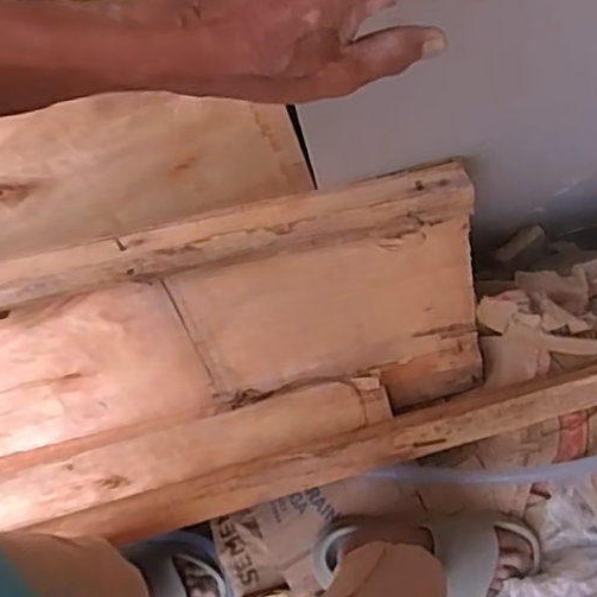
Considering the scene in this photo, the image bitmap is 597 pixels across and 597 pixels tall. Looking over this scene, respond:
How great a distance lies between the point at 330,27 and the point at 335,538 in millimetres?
717

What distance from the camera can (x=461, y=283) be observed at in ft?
2.834

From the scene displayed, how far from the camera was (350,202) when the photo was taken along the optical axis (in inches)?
29.10

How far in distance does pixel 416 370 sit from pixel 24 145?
0.518 metres

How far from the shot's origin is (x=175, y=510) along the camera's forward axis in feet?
2.919

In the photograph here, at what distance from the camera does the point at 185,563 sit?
1.102 m

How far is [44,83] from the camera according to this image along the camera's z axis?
368mm

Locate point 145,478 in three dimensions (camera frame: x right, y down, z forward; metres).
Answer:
(-0.184, 0.225, 0.961)

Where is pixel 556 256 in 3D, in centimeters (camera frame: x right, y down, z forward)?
(40.6, -6.5, 110.2)

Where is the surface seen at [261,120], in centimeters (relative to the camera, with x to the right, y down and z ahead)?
(-3.8, -21.0, 88.4)

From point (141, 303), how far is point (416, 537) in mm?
416

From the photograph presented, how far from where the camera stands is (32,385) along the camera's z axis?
0.908 meters

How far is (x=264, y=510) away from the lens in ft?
3.305

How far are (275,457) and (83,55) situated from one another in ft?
2.095

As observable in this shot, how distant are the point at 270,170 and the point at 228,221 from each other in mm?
216

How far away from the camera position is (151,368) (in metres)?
0.910

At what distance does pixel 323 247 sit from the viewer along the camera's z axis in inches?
30.96

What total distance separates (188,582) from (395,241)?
0.612 meters
